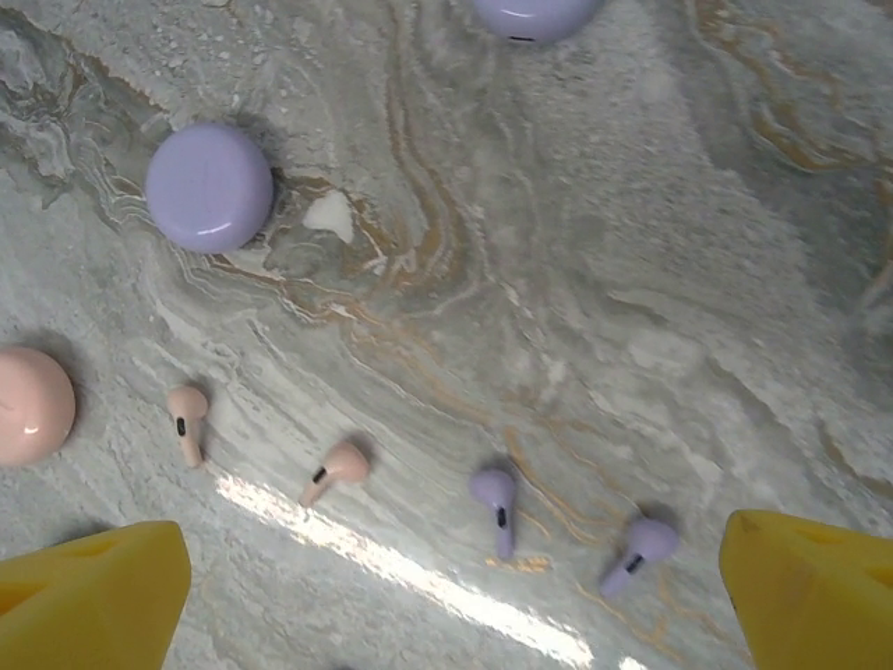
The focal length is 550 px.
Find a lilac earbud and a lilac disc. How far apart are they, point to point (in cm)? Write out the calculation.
Lilac earbud: at (494, 487), depth ≈ 19.1 cm
Lilac disc: at (209, 182), depth ≈ 20.1 cm
Difference in the image plane ≈ 15.2 cm
Depth difference = 20.1 - 19.1 = 1.0 cm
Straight-line distance = sqrt(difference in the image plane^2 + depth difference^2) = sqrt(15.2^2 + 1.0^2) = 15.2 cm
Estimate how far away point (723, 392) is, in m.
0.185
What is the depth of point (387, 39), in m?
0.208
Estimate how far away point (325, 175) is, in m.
0.213
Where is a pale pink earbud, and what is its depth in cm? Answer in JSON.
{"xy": [345, 464], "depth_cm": 20.0}
